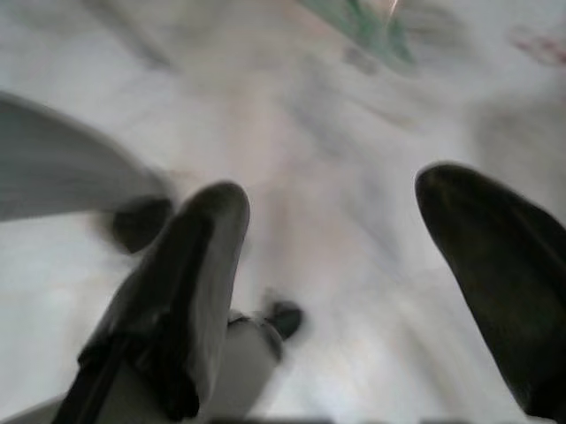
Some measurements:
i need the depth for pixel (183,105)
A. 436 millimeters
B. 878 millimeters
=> B.
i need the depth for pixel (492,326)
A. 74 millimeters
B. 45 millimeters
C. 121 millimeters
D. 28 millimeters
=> A.
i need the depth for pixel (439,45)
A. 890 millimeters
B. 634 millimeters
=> A.
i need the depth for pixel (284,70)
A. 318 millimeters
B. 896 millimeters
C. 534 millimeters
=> B.
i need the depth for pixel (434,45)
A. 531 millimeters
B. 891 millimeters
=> B.
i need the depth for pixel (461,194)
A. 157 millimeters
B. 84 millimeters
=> B.
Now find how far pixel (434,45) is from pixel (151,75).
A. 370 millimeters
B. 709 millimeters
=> B.
